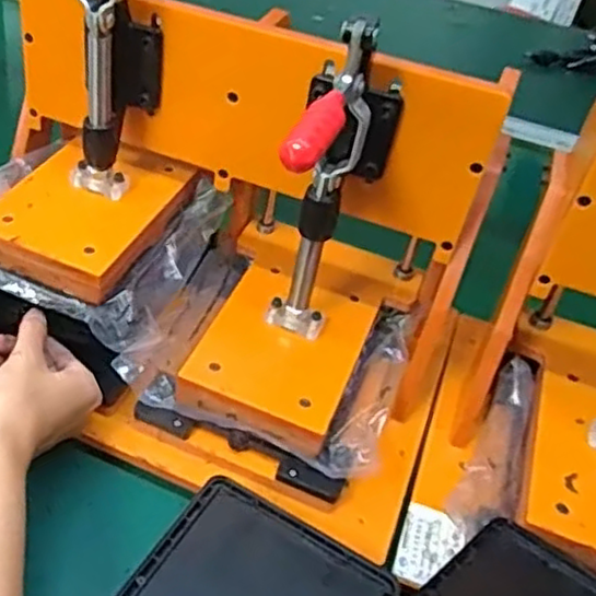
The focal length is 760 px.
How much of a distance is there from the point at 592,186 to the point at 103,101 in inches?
11.95

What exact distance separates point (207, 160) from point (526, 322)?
26.6cm

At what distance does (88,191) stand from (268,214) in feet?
0.51

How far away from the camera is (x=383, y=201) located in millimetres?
506

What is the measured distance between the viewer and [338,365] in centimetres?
52.9

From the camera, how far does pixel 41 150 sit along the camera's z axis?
0.57m

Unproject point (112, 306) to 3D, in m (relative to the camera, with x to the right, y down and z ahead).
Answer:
(-0.124, 0.006, 0.495)

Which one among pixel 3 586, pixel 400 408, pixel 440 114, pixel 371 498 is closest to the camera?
pixel 3 586

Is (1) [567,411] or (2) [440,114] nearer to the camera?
(2) [440,114]

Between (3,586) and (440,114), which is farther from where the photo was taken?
(440,114)

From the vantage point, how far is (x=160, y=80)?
504 millimetres

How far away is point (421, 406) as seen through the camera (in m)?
0.57

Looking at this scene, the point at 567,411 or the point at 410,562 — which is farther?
the point at 567,411

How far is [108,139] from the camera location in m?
0.50

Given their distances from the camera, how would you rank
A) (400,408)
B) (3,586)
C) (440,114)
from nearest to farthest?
(3,586), (440,114), (400,408)

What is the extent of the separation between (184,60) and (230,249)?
17.5 centimetres

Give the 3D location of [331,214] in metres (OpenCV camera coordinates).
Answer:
(0.020, -0.053, 0.487)

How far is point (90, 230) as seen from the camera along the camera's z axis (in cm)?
52.7

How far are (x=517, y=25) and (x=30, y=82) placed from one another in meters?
1.01

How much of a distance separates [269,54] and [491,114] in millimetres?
137

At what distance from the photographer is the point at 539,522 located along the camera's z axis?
0.46m

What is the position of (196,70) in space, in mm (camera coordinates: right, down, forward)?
(-68, -151, 495)

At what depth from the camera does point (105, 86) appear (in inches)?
19.12
